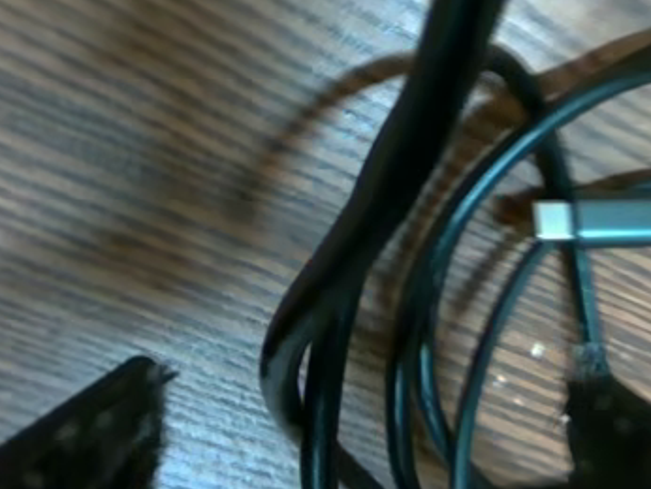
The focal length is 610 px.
How far above or below the gripper's pointing line is the small connector at <604, 222> in the wrist camera image?
up: 1.1 cm
Does reaching the small connector at <604, 222> mean moving the hand left or right?
right
What forward advance puts the fingertips level with the small connector at <604, 222>?
3.4 cm
